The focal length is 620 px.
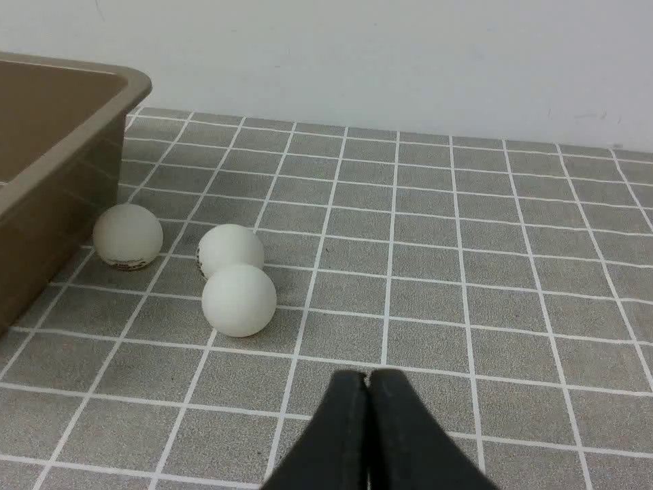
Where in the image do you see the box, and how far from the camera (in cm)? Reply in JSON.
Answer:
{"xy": [22, 184], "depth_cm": 30.8}

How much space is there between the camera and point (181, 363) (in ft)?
1.096

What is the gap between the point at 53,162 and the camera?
326 millimetres

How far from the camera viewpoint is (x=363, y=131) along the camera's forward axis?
1.934 feet

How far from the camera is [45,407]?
306 mm

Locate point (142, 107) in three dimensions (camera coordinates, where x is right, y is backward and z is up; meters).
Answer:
(-0.177, -0.605, 0.132)

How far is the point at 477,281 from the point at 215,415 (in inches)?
7.57

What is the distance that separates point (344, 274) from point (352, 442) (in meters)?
0.316

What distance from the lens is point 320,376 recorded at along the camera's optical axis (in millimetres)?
329

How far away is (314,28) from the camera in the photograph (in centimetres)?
54.0

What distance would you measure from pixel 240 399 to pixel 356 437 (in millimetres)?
236

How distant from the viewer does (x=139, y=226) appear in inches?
15.30

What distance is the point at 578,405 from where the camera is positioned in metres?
0.320

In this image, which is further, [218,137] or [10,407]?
[218,137]

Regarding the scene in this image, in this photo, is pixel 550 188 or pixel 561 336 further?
pixel 550 188

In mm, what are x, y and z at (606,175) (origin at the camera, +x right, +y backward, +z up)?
(246, -537, 61)

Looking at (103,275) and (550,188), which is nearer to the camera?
(103,275)

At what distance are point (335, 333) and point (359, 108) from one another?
28.9cm
